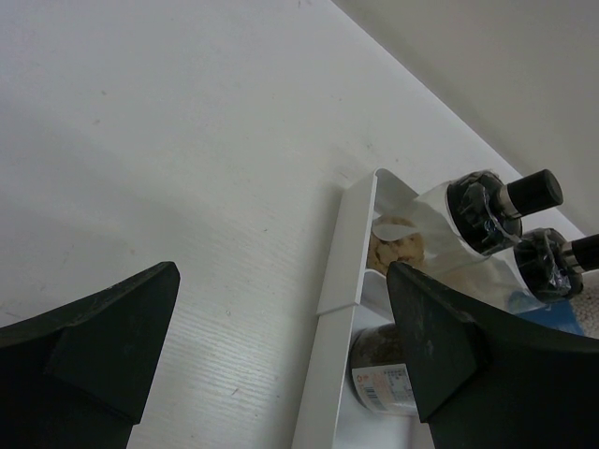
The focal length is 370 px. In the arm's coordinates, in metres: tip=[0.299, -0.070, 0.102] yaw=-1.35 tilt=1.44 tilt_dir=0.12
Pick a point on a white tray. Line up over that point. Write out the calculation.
White tray: at (333, 420)
Going straight down, the gripper lands at: (195, 320)
Error right in the image ≈ 0.070 m
Error up in the image ≈ -0.052 m
Image right, in the arm's axes = (cos(yaw), sin(yaw)) = (cos(-1.35), sin(-1.35)) = (0.219, -0.976)
Image up, in the arm's axes = (-sin(yaw), cos(yaw)) = (0.976, 0.219)
Move = error right * image right + error up * image up = 0.070 * (0.219, -0.976) + (-0.052) * (0.976, 0.219) = (-0.035, -0.080) m
Target = tip + move = (0.299, -0.070) + (-0.035, -0.080) = (0.264, -0.150) m
Length of the move = sqrt((-0.035)^2 + (-0.080)^2) = 0.087 m
Lined up before the move (within 0.02 m)? 0.087 >= 0.02, so no
